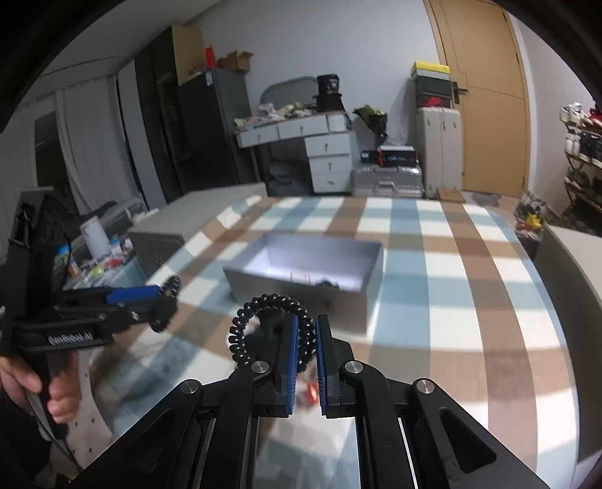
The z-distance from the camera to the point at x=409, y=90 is 144.4 cm.
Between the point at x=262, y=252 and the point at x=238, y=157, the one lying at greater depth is the point at x=238, y=157.
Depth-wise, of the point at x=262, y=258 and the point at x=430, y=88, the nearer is the point at x=262, y=258.
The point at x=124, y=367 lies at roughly 22.5 cm from the camera.
